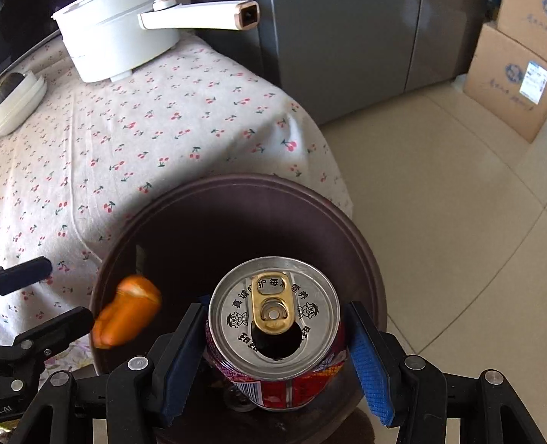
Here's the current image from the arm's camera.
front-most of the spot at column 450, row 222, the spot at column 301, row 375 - The spot at column 301, row 375.
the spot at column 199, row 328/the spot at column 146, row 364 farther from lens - The spot at column 199, row 328.
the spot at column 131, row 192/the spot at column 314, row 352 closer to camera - The spot at column 314, row 352.
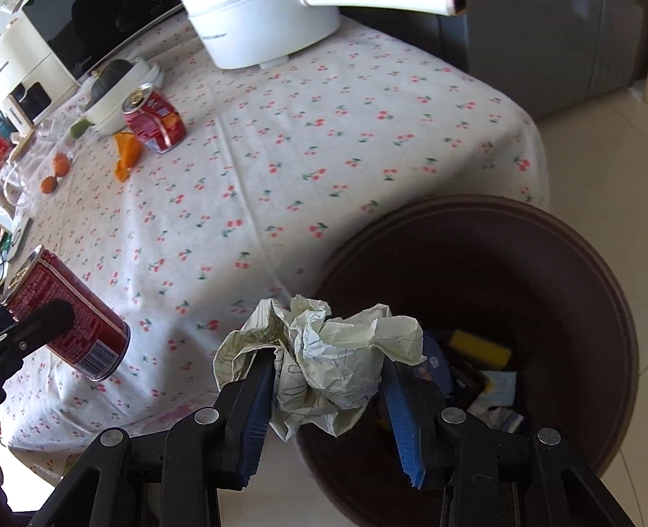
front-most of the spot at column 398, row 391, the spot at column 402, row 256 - The spot at column 398, row 391.
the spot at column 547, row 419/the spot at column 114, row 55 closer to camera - The spot at column 547, row 419.
